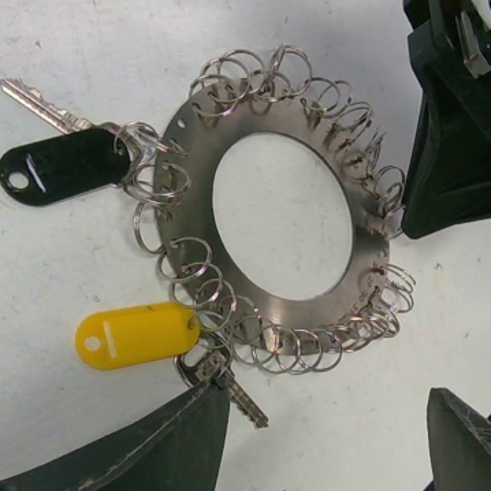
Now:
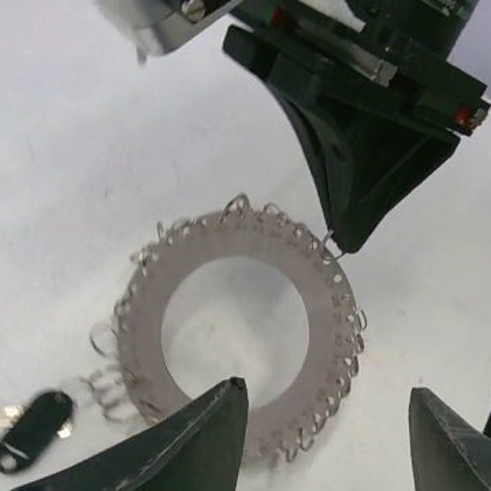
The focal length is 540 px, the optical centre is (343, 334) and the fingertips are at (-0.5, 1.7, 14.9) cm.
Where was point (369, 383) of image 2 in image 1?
[425, 313]
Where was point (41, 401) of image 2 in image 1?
[96, 135]
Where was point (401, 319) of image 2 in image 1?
[475, 265]
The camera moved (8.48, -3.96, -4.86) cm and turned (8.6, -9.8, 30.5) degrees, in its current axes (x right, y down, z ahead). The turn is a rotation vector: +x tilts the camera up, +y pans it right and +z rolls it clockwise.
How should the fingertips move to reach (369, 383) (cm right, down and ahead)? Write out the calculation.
Same point in image 1: (425, 313)
Lens distortion: small
With the camera's turn undone = (425, 313) rotated by (-8.6, 9.8, -30.5) degrees = (517, 326)
Disparity in x = 517 − 369 = 148 px
Pixels from centre = 517 − 343 = 174 px
Depth = (focal length × move right − pixels from centre × move ahead) ÷ disparity = (540 × 8.48 − 174 × (-4.86)) ÷ 148 = (4579.2 − (-845.64)) ÷ 148 = 5424.84 ÷ 148 = 36.7 cm
Right of the camera = (x − centre x) × depth ÷ focal length = (369 − 343) × 36.7 ÷ 540 = 1.8 cm
Down from the camera = (y − centre y) × depth ÷ focal length = (383 − 334) × 36.7 ÷ 540 = 3.3 cm
Offset = (right, down, depth) − fingertips = (1.8, 3.3, 36.7) − (-0.5, 1.7, 14.9) = (2.3, 1.6, 21.8) cm
Between the fingers? no
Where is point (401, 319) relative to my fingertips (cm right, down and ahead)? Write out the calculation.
Same point in image 1: (475, 265)
Lens distortion: small
With the camera's turn undone = (475, 265) rotated by (-8.6, 9.8, -30.5) degrees = (535, 258)
Disparity in x = 535 − 401 = 134 px
Pixels from centre = 535 − 343 = 192 px
Depth = (focal length × move right − pixels from centre × move ahead) ÷ disparity = (540 × 8.48 − 192 × (-4.86)) ÷ 134 = (4579.2 − (-933.12)) ÷ 134 = 5512.32 ÷ 134 = 41.1 cm
Right of the camera = (x − centre x) × depth ÷ focal length = (401 − 343) × 41.1 ÷ 540 = 4.4 cm
Down from the camera = (y − centre y) × depth ÷ focal length = (319 − 334) × 41.1 ÷ 540 = -1.1 cm
Offset = (right, down, depth) − fingertips = (4.4, -1.1, 41.1) − (-0.5, 1.7, 14.9) = (4.9, -2.8, 26.2) cm
Between the fingers? no
